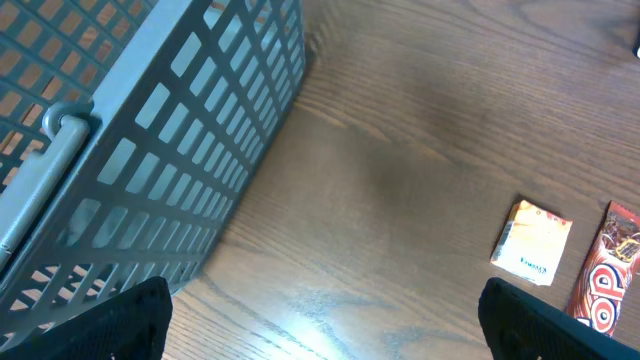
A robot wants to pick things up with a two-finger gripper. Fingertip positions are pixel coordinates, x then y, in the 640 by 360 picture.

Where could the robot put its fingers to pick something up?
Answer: [[488, 219], [565, 260]]

